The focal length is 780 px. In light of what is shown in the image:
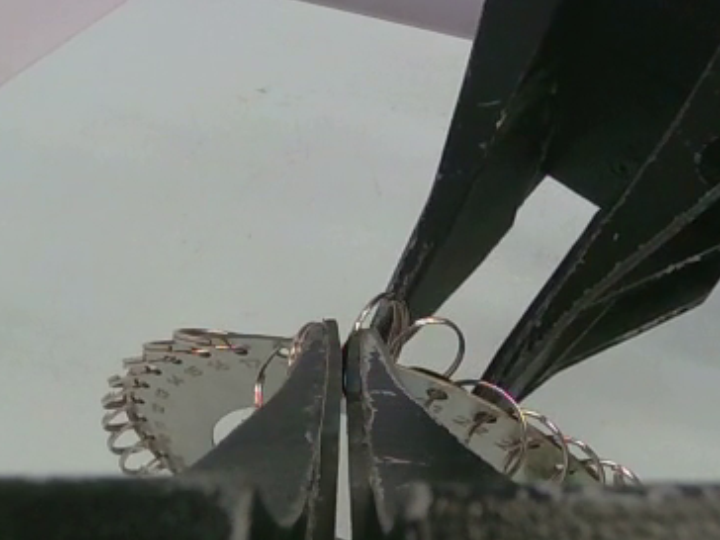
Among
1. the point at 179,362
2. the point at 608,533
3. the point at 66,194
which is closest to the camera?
the point at 608,533

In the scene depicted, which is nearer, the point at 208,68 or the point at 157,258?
the point at 157,258

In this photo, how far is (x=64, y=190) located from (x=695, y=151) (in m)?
0.57

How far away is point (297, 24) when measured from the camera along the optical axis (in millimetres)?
804

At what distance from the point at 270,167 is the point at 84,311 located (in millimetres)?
195

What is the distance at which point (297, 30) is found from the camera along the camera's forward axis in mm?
794

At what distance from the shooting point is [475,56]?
17.3 cm

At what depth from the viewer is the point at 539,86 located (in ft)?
0.59

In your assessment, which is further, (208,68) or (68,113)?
(208,68)

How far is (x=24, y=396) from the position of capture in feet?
1.59

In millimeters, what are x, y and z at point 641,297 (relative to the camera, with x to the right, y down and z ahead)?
(67, 6, 183)

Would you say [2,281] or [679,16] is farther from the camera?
[2,281]

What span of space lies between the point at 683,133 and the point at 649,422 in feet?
1.17

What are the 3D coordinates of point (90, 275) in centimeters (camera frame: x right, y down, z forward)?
(-19.6, 0.4, 55.8)

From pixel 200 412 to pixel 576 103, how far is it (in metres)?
0.12

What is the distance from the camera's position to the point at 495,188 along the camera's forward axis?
190 millimetres

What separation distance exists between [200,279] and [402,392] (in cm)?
46.0

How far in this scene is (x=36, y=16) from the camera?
2.445 ft

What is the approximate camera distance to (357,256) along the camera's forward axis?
0.57 m

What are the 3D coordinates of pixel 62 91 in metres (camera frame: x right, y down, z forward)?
(-0.282, -0.169, 0.722)

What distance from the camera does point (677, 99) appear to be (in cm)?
17.3

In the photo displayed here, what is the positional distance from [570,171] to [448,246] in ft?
0.15

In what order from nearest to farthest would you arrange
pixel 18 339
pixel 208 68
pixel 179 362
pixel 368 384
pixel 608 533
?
pixel 608 533, pixel 368 384, pixel 179 362, pixel 18 339, pixel 208 68
